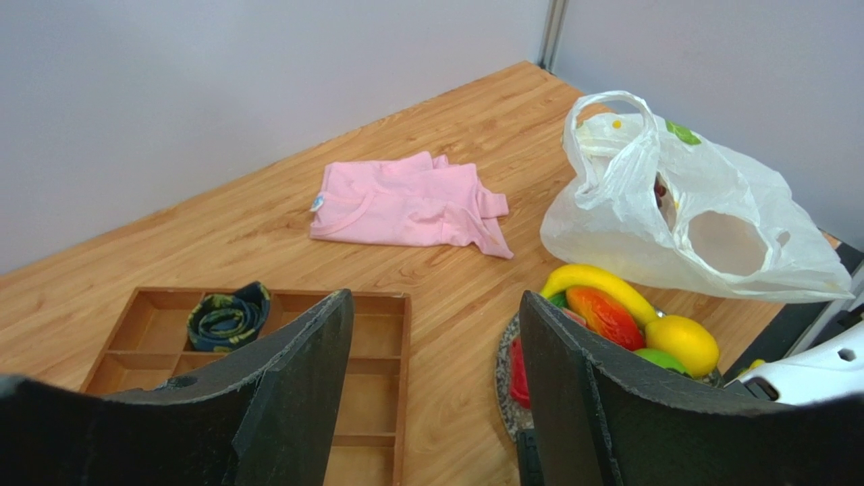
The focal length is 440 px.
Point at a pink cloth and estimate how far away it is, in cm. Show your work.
Pixel: (415, 201)
Edge pixels: (320, 190), (508, 209)
Apparent span = √((508 - 320)² + (209 - 190)²) = 189 px
Real span ≈ 30.3 cm
Distance = focal length · real span / apparent span = 440 · 30.3 / 189 = 70.5 cm
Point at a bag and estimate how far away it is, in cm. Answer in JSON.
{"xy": [730, 241], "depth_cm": 50.6}
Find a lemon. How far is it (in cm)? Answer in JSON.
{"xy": [676, 335], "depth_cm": 49.2}
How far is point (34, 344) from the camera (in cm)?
54.4
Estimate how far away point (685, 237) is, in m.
0.539
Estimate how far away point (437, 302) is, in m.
0.599
